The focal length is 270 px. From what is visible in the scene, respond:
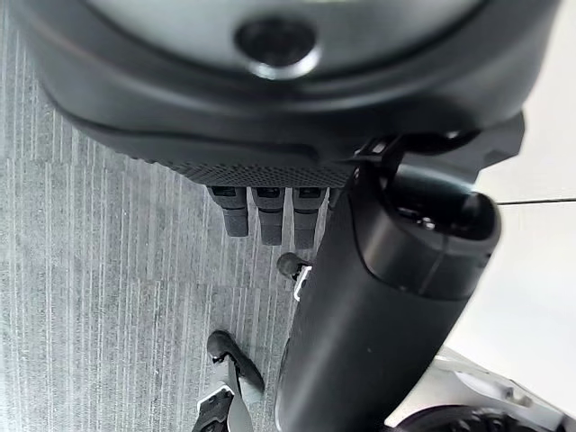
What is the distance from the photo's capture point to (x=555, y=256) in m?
0.301

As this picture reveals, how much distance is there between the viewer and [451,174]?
6.0 centimetres

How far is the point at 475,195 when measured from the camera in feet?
0.221

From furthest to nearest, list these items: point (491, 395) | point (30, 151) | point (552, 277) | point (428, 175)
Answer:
point (30, 151) → point (552, 277) → point (491, 395) → point (428, 175)

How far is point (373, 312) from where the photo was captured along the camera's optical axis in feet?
0.207

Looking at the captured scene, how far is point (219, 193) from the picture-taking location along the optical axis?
0.126 meters

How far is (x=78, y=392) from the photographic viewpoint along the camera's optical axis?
2.199ft

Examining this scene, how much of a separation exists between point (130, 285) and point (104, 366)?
0.219 meters

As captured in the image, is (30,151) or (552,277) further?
(30,151)

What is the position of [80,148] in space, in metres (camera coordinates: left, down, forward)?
(0.466, -0.167, 0.580)

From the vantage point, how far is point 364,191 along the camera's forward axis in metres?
0.062

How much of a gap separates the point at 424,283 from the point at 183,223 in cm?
63.2

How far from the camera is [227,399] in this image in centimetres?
49.0

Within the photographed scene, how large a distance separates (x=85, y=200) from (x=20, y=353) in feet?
1.373

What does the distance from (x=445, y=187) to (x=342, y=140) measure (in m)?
0.026

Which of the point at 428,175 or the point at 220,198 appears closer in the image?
the point at 428,175

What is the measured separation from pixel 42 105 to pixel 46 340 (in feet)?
1.748

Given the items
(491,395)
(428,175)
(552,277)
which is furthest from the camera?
(552,277)

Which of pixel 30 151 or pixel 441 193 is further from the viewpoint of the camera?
pixel 30 151

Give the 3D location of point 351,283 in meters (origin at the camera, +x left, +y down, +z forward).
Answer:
(-0.012, 0.013, 0.063)

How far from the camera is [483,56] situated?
4.6 cm

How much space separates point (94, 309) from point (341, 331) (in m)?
0.772

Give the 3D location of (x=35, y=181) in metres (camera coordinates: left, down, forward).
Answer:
(0.566, -0.100, 0.582)
